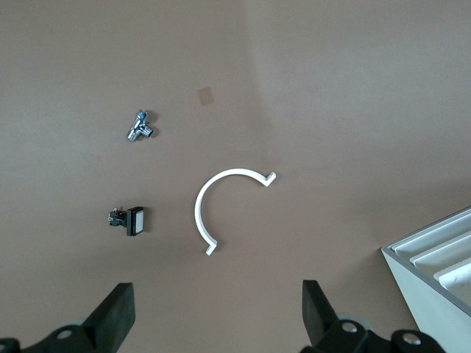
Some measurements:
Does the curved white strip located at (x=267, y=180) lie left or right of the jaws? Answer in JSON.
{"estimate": "right"}
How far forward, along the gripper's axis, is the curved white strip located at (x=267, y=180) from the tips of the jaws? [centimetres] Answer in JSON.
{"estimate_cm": 36.5}
